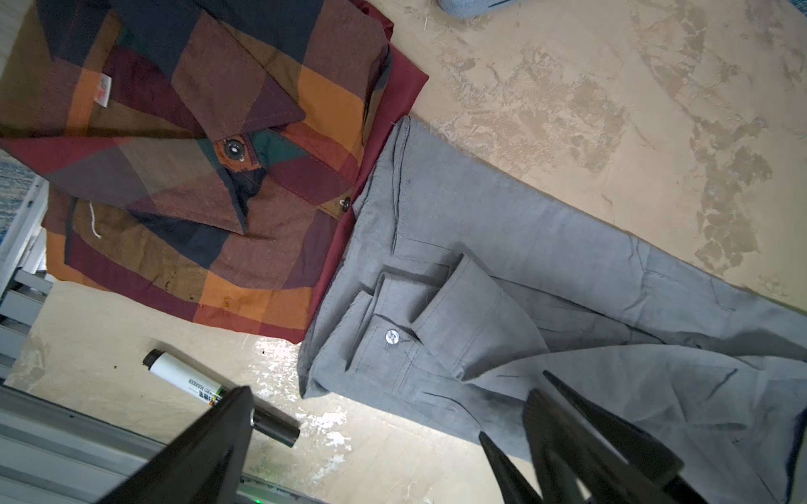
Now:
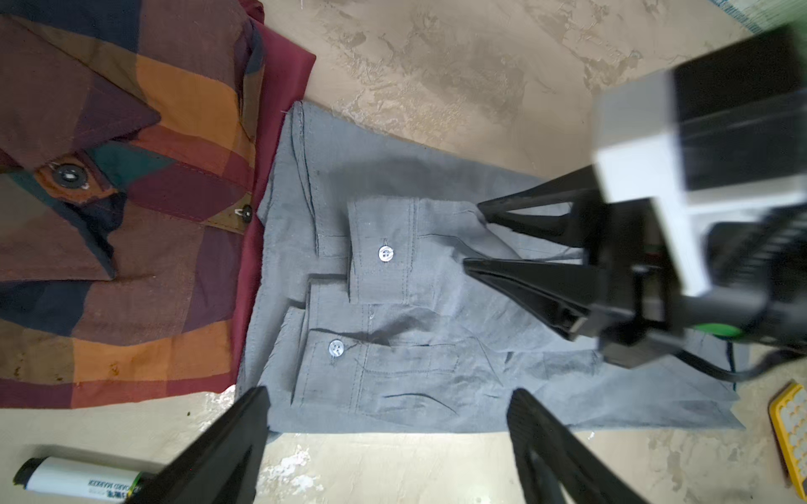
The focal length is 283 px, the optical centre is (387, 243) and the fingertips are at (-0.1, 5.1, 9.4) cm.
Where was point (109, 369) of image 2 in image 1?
[222, 301]
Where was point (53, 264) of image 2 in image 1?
[206, 212]
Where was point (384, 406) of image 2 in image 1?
[420, 399]
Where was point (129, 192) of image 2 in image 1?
[270, 170]
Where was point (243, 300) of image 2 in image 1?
[325, 274]
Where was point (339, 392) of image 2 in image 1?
[387, 374]
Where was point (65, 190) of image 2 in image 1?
[229, 160]
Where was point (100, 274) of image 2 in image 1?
[237, 228]
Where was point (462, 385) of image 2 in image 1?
[491, 403]
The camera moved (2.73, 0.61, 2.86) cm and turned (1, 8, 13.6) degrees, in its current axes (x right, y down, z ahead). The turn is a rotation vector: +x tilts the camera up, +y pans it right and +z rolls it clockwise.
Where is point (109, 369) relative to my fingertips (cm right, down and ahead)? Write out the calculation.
In image 1: (222, 301)
Lens distortion: small
Without the rotation = (222, 301) rotated by (-1, -8, -13.6) degrees = (185, 358)
Disparity in x = 185 - 109 = 76 px
Pixels from centre = 185 - 387 = -202 px
Depth = (focal length * move right - pixels from centre * move ahead) / disparity = (283 * 2.73 - (-202) * 2.86) / 76 = (772.59 - (-577.72)) / 76 = 1350.31 / 76 = 17.8 cm
Right of the camera ~ -17.6 cm
Down from the camera ~ 7.5 cm
From the fingertips = (right, down, depth) - fingertips = (-17.6, 7.5, 17.8) - (-0.1, 5.1, 9.4) = (-17.5, 2.4, 8.4) cm
Would the fingertips close on that exact spot? no
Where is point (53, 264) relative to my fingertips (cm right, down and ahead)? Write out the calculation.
In image 1: (206, 212)
Lens distortion: small
Without the rotation = (206, 212) rotated by (-1, -8, -13.6) degrees = (143, 267)
Disparity in x = 143 - 53 = 90 px
Pixels from centre = 143 - 387 = -244 px
Depth = (focal length * move right - pixels from centre * move ahead) / disparity = (283 * 2.73 - (-244) * 2.86) / 90 = (772.59 - (-697.84)) / 90 = 1470.43 / 90 = 16.3 cm
Right of the camera ~ -19.4 cm
Down from the camera ~ 1.2 cm
From the fingertips = (right, down, depth) - fingertips = (-19.4, 1.2, 16.3) - (-0.1, 5.1, 9.4) = (-19.3, -3.9, 6.9) cm
Would the fingertips close on that exact spot? no
